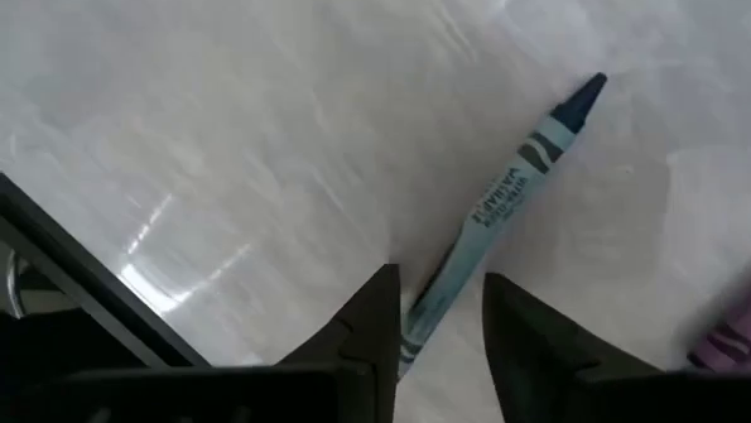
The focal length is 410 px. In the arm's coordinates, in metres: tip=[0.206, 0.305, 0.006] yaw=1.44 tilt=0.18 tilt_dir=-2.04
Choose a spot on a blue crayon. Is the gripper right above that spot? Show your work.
Blue crayon: at (505, 205)
Going straight down, the gripper lands at: (449, 290)
Error right in the picture ≈ 0.013 m
Error up in the picture ≈ 0.026 m
Picture right, in the arm's axes = (cos(yaw), sin(yaw)) = (cos(1.44), sin(1.44)) = (0.130, 0.991)
Picture up, in the arm's axes = (-sin(yaw), cos(yaw)) = (-0.991, 0.130)
Move = error right * picture right + error up * picture up = 0.013 * (0.130, 0.991) + 0.026 * (-0.991, 0.130) = (-0.024, 0.016) m
Target = tip + move = (0.206, 0.305) + (-0.024, 0.016) = (0.182, 0.321) m
Length of the move = sqrt((-0.024)^2 + 0.016^2) = 0.029 m
Lined up (within 0.02 m)? 0.029 >= 0.02, so no
